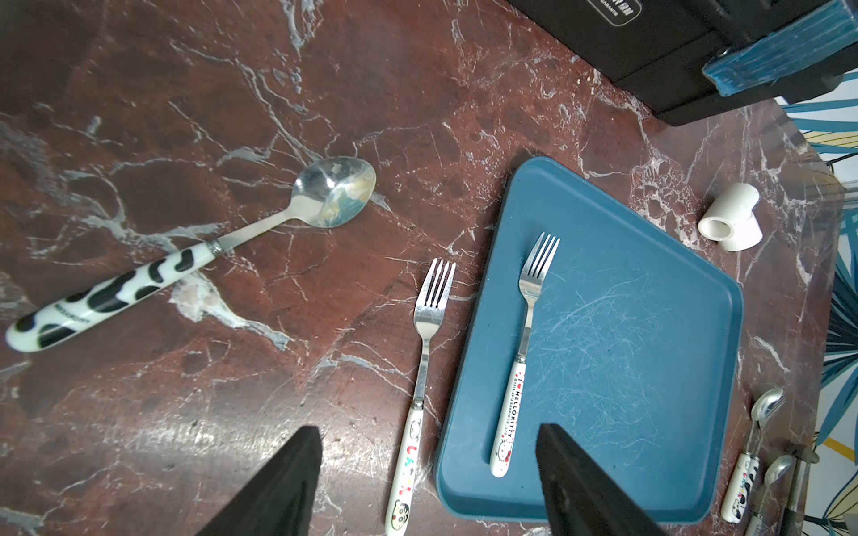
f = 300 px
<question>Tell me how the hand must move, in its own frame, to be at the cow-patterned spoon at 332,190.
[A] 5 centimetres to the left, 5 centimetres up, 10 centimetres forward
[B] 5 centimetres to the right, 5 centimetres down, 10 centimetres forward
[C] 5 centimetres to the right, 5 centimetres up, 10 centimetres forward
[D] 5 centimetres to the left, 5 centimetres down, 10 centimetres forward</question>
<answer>A</answer>
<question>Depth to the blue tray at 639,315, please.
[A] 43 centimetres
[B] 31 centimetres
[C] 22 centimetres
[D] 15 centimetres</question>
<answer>B</answer>
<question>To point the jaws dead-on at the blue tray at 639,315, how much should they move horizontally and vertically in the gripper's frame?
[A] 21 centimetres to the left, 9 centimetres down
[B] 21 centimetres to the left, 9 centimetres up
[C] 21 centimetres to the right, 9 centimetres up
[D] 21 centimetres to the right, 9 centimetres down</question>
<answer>D</answer>
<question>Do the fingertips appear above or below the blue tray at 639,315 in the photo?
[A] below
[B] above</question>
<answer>A</answer>
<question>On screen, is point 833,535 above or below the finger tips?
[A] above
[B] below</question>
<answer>B</answer>
